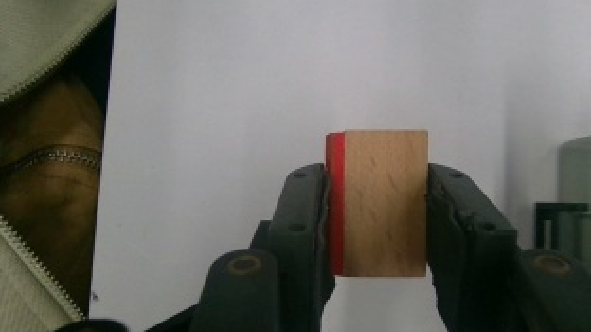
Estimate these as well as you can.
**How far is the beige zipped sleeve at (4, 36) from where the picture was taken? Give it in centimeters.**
19.0

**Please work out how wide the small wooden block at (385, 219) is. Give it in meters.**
0.020

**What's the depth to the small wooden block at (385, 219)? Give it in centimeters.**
8.4

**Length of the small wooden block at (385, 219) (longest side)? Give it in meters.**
0.029

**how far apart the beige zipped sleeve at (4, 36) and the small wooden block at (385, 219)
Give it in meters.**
0.209

